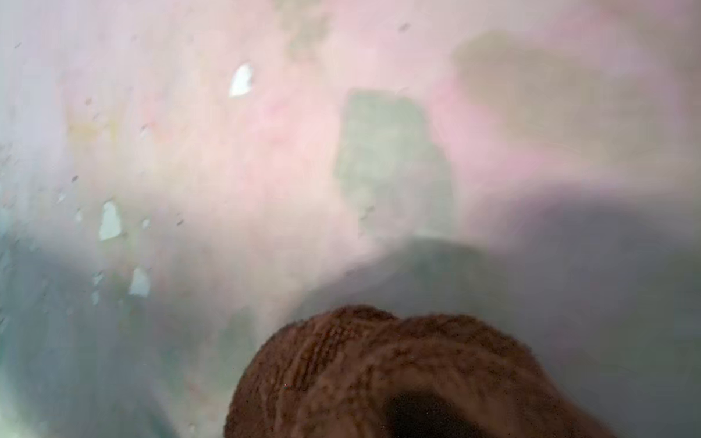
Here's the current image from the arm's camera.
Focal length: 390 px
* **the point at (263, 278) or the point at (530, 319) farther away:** The point at (263, 278)
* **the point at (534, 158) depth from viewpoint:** 3.5 inches
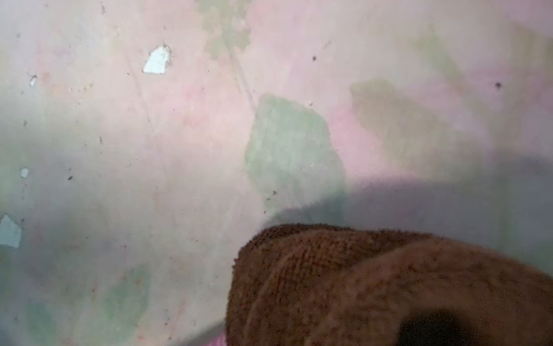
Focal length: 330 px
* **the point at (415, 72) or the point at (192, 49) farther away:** The point at (192, 49)
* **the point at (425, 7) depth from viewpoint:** 4.0 inches
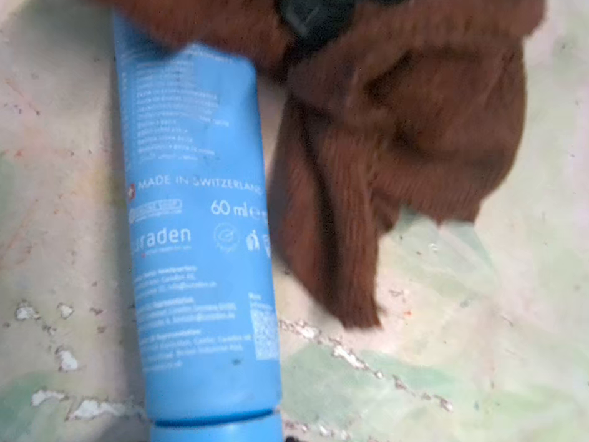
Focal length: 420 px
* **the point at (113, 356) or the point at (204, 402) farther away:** The point at (113, 356)
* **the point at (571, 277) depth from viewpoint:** 5.3 inches
